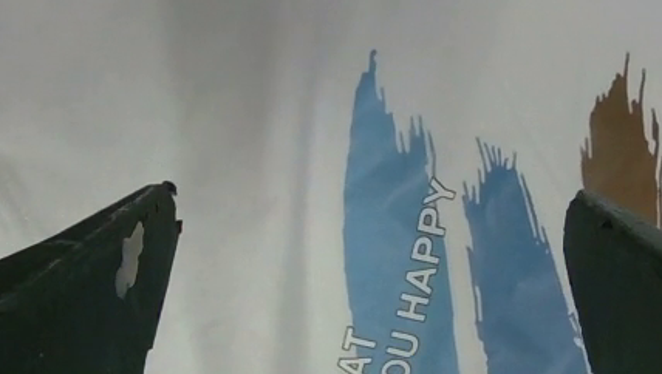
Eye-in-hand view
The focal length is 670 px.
- Please identify which of the spot at pixel x=0, y=25 and the spot at pixel x=509, y=62 is nearest the camera.
- The spot at pixel x=0, y=25.
- What depth would a depth sensor at the camera report for the spot at pixel x=195, y=238?
- 0.22 m.
- Find which of the spot at pixel x=593, y=110 and the spot at pixel x=341, y=56 lies farther from the camera.
- The spot at pixel x=593, y=110.
- Compute the depth of the spot at pixel x=464, y=110 in camera coordinates.
- 0.22 m.
